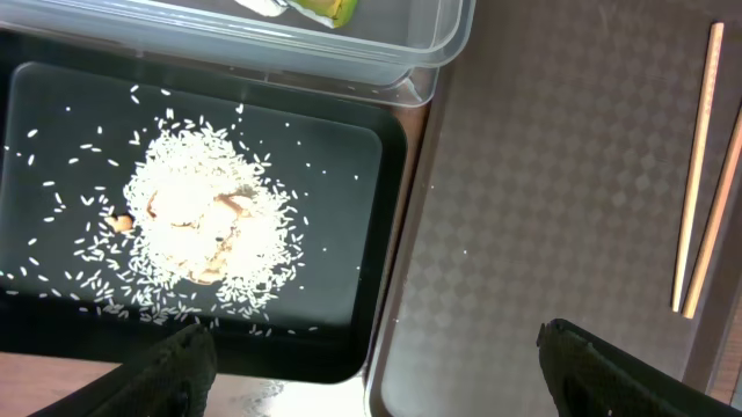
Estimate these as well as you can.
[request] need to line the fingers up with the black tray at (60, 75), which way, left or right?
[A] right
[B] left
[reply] B
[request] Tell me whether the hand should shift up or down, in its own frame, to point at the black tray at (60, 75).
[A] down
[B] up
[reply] B
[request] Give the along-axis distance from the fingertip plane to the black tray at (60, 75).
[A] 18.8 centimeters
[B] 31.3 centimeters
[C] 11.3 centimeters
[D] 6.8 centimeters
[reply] A
